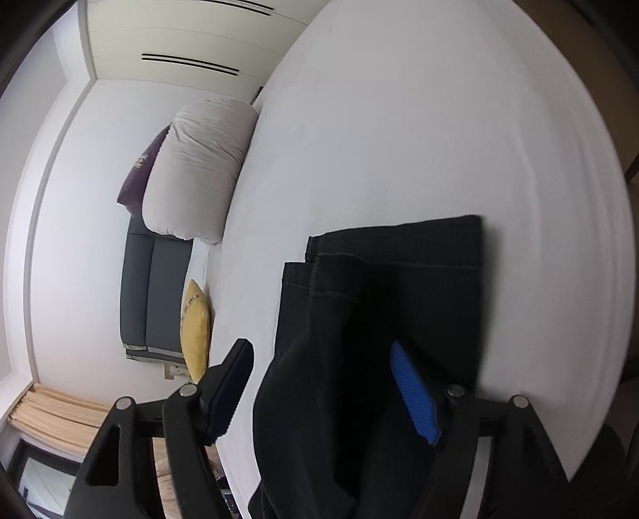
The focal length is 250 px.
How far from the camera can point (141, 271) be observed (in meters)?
1.490

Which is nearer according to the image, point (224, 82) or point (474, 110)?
point (474, 110)

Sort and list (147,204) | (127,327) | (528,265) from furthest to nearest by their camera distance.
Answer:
(127,327) > (147,204) > (528,265)

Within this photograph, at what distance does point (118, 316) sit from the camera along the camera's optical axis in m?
1.480

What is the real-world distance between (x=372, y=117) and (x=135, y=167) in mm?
1073

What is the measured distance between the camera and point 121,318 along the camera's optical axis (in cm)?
142.7

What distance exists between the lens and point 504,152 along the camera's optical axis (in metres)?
0.111

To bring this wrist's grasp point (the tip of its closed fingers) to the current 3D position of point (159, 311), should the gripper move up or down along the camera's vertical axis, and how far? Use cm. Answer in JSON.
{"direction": "down", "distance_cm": 22.5}

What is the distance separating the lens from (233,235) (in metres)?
0.747

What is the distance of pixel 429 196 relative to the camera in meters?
0.164

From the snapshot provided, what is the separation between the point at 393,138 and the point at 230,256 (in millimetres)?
644

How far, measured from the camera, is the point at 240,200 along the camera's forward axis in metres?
0.759

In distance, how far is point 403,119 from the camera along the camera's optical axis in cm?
19.3

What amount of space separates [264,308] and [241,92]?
2.480 meters

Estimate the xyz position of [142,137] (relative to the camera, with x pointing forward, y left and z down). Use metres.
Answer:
(1.492, 1.554, -1.215)

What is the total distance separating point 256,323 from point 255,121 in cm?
86.9

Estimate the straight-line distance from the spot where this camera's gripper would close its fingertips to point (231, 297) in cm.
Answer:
57.8

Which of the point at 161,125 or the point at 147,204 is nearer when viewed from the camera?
the point at 147,204

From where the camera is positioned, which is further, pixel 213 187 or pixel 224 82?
pixel 224 82

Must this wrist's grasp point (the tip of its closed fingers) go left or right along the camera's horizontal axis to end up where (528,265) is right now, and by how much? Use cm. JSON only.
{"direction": "right", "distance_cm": 10.9}

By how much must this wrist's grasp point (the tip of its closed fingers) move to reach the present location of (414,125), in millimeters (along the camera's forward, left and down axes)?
(52, -83, -172)

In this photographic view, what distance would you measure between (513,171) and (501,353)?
107 mm

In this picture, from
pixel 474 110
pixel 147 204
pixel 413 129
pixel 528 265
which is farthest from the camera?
pixel 147 204

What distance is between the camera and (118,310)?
1.480m

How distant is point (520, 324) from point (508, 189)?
79 mm

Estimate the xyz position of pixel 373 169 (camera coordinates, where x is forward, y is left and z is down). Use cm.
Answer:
(22.3, -5.1, -10.5)

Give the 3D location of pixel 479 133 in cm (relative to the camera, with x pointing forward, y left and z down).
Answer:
(12.6, -11.1, -10.0)
